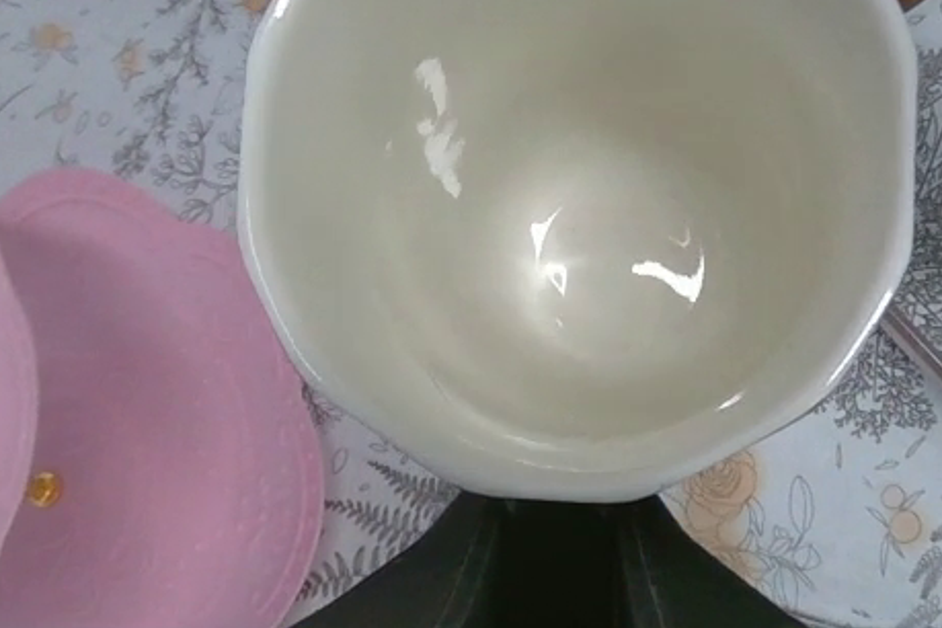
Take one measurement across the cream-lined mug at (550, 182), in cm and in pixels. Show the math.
Real size ≈ 8.0 cm
Opposite edges: (241, 182), (912, 182)
Size in pixels = 912 - 241 = 671 px
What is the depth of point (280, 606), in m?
0.323
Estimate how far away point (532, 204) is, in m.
0.139
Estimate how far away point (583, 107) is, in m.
0.133
